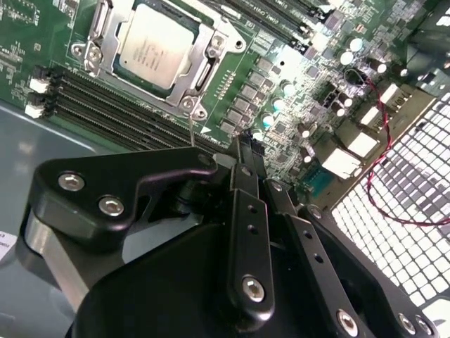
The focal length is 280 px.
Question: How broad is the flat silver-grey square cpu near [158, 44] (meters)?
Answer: 0.039

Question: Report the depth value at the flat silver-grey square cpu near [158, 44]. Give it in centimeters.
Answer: 17.9

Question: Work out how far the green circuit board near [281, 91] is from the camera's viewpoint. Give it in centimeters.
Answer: 20.0

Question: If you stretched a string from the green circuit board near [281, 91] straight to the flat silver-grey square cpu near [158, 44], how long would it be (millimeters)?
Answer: 90

